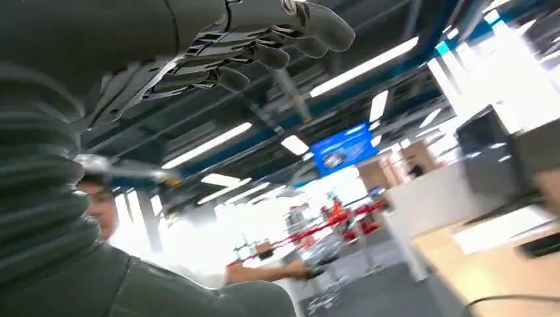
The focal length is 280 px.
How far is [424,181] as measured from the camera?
1.22 metres

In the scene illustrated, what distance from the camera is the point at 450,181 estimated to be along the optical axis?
46.81 inches
